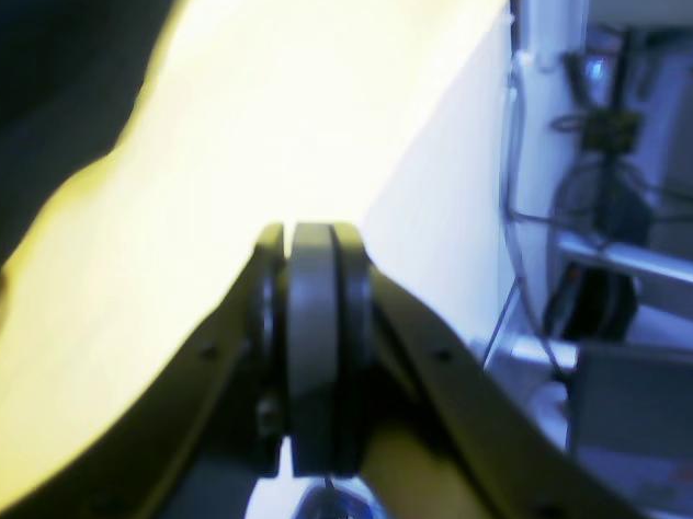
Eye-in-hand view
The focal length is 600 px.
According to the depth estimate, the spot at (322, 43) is 35.8 centimeters from the camera.
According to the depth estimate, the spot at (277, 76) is 32.7 centimeters from the camera.
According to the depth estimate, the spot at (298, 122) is 35.5 centimeters from the camera.
